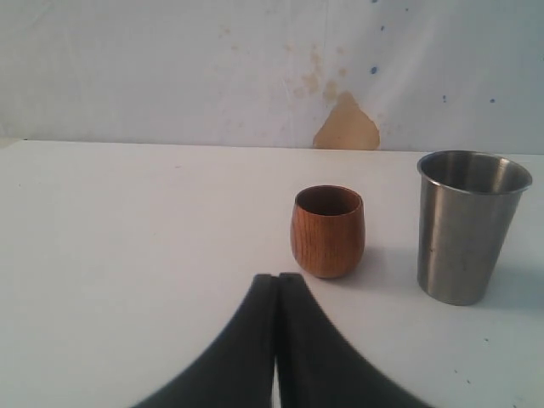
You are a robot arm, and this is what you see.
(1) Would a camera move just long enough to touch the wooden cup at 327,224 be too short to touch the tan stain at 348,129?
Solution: Yes
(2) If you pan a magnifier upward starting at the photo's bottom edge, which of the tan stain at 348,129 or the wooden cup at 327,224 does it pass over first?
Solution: The wooden cup
